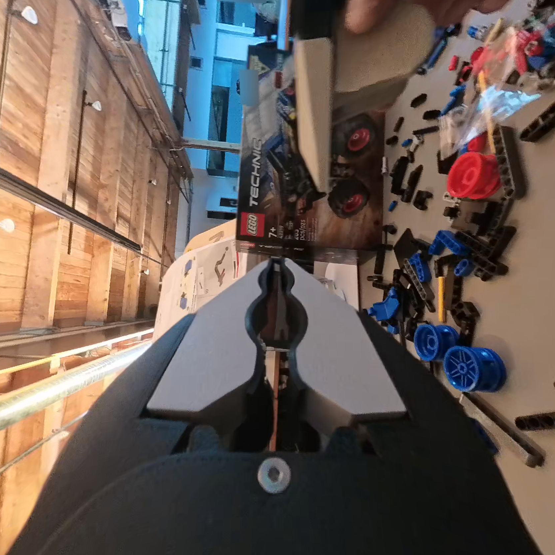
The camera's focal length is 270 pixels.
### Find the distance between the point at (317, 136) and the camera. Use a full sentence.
The photo places the point at (317, 136) at a depth of 14 cm.

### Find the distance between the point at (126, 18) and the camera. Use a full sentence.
The photo places the point at (126, 18) at a depth of 349 cm.

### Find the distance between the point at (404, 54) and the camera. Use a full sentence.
The photo places the point at (404, 54) at a depth of 12 cm.

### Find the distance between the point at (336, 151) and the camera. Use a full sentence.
The photo places the point at (336, 151) at a depth of 36 cm.

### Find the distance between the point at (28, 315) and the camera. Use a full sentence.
The photo places the point at (28, 315) at a depth of 303 cm.

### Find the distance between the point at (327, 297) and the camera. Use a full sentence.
The photo places the point at (327, 297) at a depth of 10 cm.

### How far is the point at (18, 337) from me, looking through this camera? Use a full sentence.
The distance from the camera to the point at (18, 337) comes out to 266 cm.

